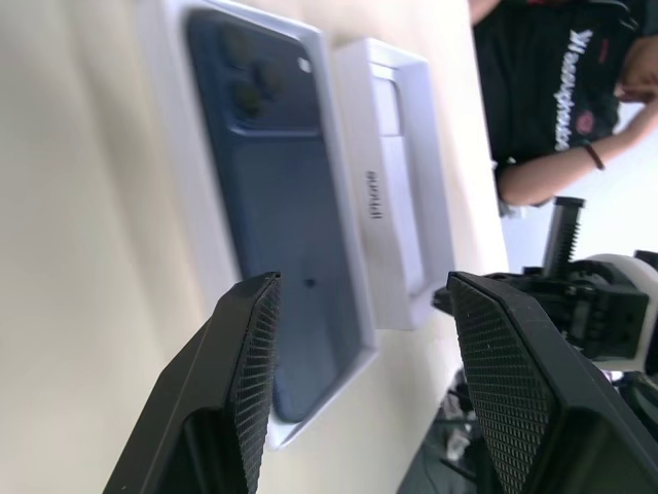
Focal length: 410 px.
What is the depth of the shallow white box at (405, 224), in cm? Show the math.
Real span ≈ 18.9 cm
Edges: (377, 41), (421, 325)
Span in pixels = √((421 - 377)² + (325 - 41)²) = 287 px
Distance from the camera = focal length · real span / span in pixels = 410 · 18.9 / 287 = 27.0 cm
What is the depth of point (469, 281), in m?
0.09
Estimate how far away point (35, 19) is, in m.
0.11
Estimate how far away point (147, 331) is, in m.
0.14
